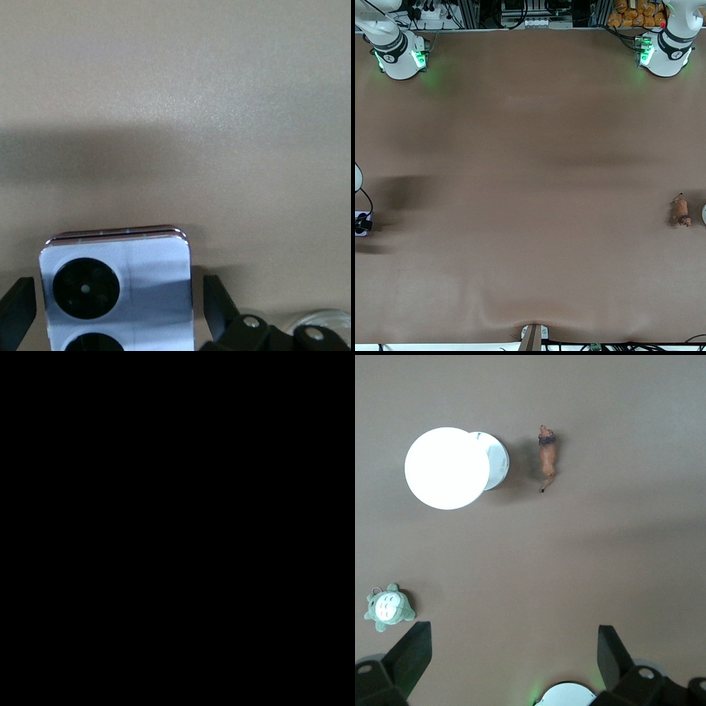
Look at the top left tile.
Centering the tool tip on the phone located at (145, 283) calls for a sideways translation of 0.014 meters to the right.
